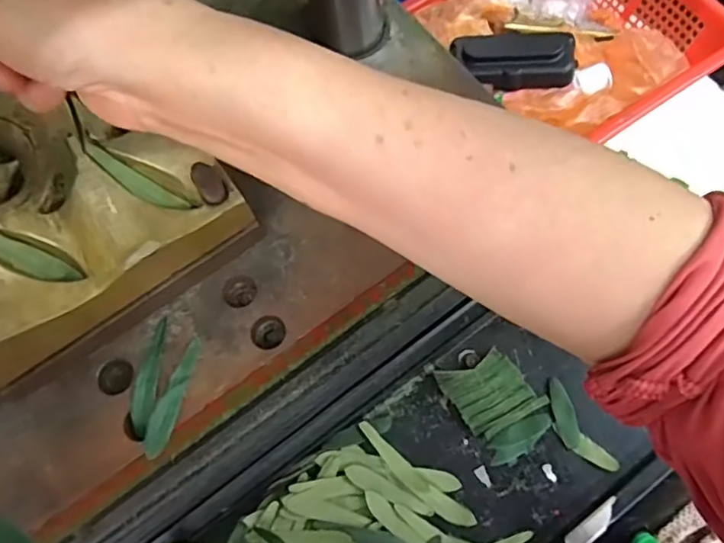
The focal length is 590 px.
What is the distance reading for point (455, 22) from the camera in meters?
0.530

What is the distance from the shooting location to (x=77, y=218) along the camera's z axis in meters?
0.305

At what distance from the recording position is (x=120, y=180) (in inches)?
12.43

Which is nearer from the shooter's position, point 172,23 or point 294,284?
point 172,23

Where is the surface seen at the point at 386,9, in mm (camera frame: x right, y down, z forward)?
(18, -189, 423)

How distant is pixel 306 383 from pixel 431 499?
0.135 metres

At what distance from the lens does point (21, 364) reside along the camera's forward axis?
31.9 centimetres

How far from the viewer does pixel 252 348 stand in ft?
1.130

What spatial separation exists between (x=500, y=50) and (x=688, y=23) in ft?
0.646

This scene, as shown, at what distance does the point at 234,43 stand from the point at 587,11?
0.545 metres

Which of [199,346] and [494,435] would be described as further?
[494,435]

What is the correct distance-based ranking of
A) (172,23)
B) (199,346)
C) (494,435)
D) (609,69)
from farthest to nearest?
(609,69) → (494,435) → (199,346) → (172,23)

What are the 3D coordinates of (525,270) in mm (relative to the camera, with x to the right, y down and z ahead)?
(57, 0, 203)

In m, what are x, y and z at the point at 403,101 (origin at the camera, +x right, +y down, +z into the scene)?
(0.014, -0.056, 0.194)

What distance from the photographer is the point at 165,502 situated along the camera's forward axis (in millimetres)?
391

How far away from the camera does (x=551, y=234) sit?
0.193 meters

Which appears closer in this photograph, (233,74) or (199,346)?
(233,74)

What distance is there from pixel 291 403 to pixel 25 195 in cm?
20.0

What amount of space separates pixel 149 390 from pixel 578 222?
0.258m

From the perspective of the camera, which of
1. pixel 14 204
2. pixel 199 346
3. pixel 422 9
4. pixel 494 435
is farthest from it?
pixel 422 9

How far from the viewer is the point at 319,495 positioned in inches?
16.63

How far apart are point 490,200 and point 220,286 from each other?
0.685 feet

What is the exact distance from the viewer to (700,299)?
0.625ft
